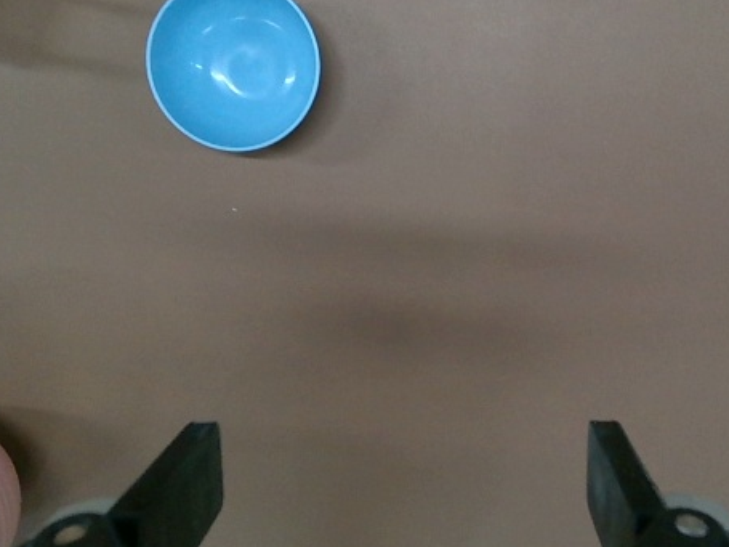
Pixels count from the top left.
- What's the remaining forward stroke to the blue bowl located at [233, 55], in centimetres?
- 36.1 centimetres
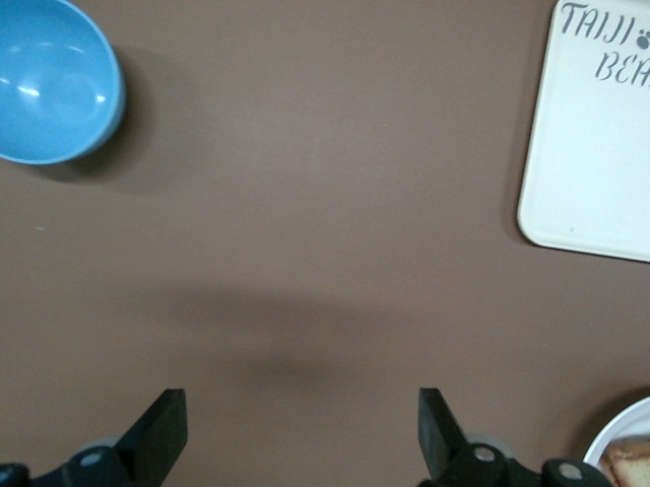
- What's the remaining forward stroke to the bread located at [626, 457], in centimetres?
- 22.0 centimetres
